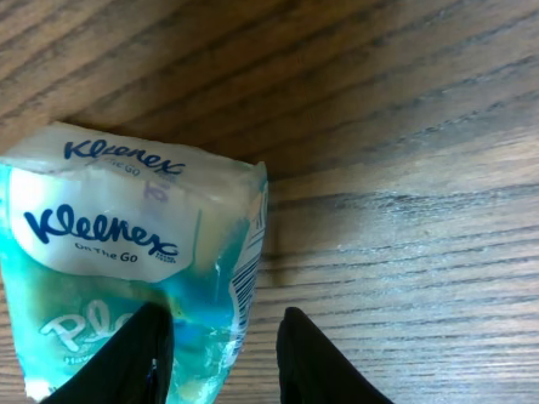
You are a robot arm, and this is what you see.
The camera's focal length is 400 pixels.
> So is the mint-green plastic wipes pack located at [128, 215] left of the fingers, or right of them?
left
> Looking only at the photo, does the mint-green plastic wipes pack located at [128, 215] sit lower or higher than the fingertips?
higher
